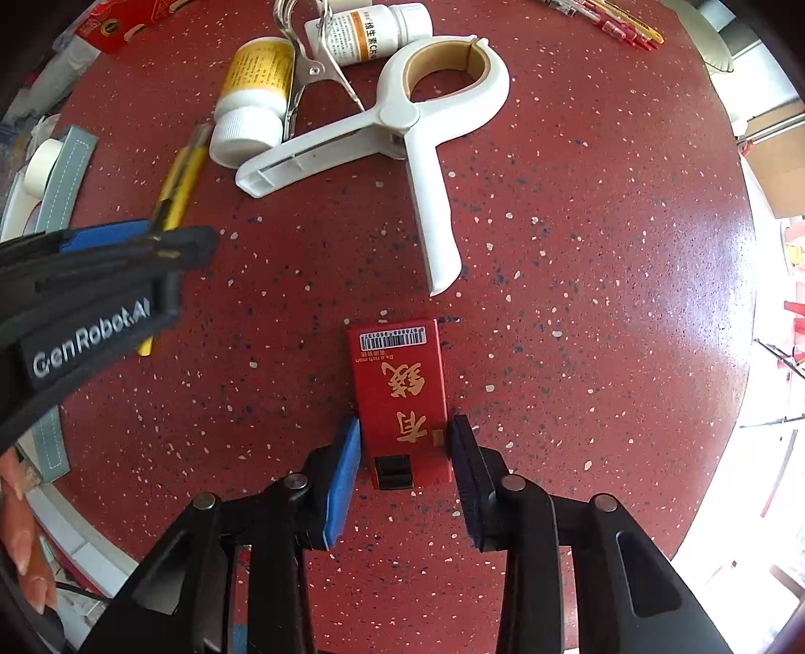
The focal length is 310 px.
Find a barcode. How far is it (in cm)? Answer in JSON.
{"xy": [412, 334], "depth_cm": 11.7}
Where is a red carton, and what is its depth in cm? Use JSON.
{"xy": [395, 359], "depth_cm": 11.8}
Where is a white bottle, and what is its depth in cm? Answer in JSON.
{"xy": [252, 103], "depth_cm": 9.9}
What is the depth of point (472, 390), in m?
0.147
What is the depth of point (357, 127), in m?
0.109
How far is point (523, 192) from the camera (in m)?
0.138
